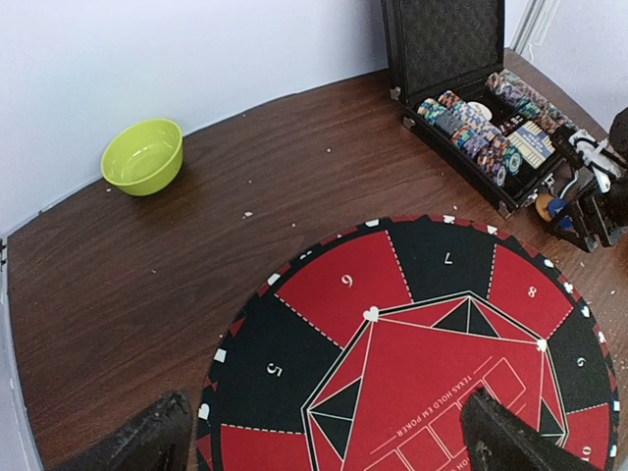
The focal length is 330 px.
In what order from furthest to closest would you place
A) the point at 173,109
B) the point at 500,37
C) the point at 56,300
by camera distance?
the point at 500,37 → the point at 173,109 → the point at 56,300

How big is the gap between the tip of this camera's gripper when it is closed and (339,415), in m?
0.21

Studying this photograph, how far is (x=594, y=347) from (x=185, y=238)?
0.51m

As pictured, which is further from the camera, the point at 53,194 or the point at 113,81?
the point at 53,194

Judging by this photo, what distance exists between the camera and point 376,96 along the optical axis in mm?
485

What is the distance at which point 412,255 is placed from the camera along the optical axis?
0.35 meters

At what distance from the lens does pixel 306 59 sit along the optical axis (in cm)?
44.6

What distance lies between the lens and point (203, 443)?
255mm

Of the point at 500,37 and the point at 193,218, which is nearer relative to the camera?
the point at 193,218

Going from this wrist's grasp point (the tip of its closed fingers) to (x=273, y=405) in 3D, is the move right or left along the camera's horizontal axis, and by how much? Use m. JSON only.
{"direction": "left", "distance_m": 0.047}

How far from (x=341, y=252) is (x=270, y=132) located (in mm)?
206

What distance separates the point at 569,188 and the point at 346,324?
41.0 centimetres

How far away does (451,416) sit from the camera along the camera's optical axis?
10.78 inches

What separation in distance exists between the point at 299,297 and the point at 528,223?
0.31m

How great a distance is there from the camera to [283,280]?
334 millimetres

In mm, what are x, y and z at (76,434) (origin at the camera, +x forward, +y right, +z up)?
(243, -263, -201)

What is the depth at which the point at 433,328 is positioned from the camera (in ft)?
1.03

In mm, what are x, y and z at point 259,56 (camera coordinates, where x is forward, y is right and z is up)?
(404, -90, 263)

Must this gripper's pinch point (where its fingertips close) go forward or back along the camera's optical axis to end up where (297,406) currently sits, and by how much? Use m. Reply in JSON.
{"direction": "forward", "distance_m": 0.184}

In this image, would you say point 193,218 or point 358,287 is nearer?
point 358,287

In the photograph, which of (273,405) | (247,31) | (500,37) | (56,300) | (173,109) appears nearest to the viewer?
(273,405)

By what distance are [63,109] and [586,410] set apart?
72.5cm

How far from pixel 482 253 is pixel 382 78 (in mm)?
342

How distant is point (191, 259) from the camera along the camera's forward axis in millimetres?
344

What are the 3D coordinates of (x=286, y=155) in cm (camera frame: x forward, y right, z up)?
(41.7, -4.9, 11.6)

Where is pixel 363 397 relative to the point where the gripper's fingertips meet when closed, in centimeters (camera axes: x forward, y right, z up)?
(18.9, 3.6, -8.9)

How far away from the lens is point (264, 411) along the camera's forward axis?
0.27 metres
